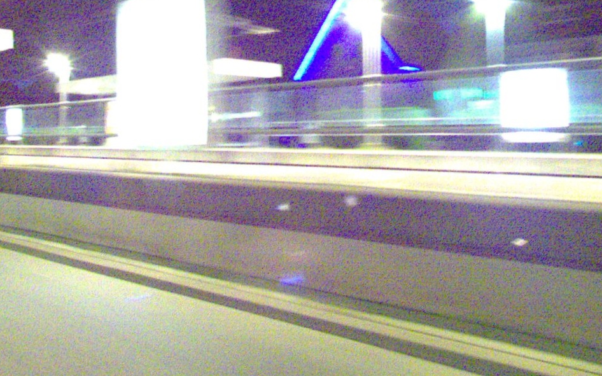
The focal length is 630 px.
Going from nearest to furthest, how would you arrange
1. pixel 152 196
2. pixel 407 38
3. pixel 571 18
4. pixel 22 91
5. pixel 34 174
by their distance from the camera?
pixel 152 196, pixel 34 174, pixel 571 18, pixel 407 38, pixel 22 91

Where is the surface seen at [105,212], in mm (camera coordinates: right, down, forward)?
(-2386, 273, 7953)

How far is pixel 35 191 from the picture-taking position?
9089mm

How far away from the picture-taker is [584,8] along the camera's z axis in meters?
33.0

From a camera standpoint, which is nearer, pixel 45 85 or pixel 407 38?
pixel 407 38

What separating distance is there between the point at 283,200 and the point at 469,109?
21.7 m

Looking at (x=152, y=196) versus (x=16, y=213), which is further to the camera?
(x=16, y=213)

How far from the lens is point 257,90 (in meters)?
6.20

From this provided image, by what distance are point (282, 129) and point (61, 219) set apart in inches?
169

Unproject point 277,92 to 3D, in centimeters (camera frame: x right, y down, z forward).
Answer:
(-23, -90, 605)

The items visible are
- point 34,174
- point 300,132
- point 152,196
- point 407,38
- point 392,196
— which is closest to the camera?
point 392,196

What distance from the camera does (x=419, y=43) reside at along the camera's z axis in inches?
1802

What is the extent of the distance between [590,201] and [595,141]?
56.2 ft

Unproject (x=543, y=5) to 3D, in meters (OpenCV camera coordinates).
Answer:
(13.69, -9.97, 34.39)

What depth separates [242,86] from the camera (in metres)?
6.30

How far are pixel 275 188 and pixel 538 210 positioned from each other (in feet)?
7.97

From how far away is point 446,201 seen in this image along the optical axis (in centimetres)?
453

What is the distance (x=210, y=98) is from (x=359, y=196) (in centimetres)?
245

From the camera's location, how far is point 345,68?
46.3m

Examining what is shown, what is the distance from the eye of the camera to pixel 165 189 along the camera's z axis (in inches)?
269

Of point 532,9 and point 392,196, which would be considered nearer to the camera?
point 392,196

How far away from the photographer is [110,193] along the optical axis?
762 centimetres

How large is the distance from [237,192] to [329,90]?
1321 mm
